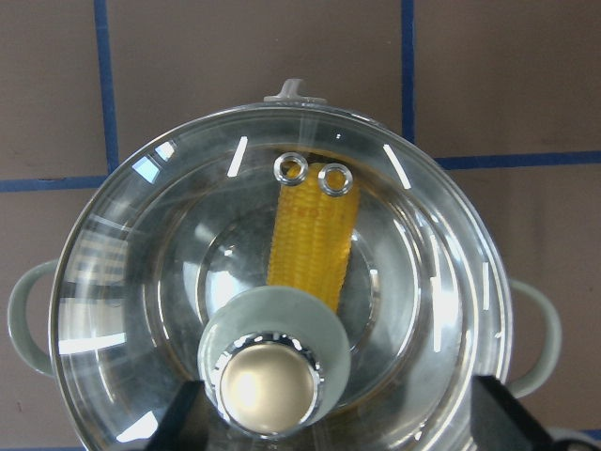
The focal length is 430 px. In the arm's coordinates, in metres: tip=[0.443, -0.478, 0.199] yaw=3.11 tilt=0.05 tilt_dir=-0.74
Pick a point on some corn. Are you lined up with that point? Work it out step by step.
Corn: at (314, 221)
Where the gripper would land: (333, 361)
Gap right in the image ≈ -0.009 m
Gap up in the image ≈ 0.055 m
Image right, in the arm's axes = (cos(yaw), sin(yaw)) = (cos(3.11), sin(3.11)) = (-1.000, 0.032)
Image up, in the arm's axes = (-sin(yaw), cos(yaw)) = (-0.032, -1.000)
Move = gap right * image right + gap up * image up = -0.009 * (-1.000, 0.032) + 0.055 * (-0.032, -1.000) = (0.007, -0.055) m
New position = tip + move = (0.443, -0.478) + (0.007, -0.055) = (0.450, -0.533) m
Distance to move = sqrt(0.007^2 + (-0.055)^2) = 0.055 m
Lined up (within 0.02 m)? 0.055 >= 0.02, so no
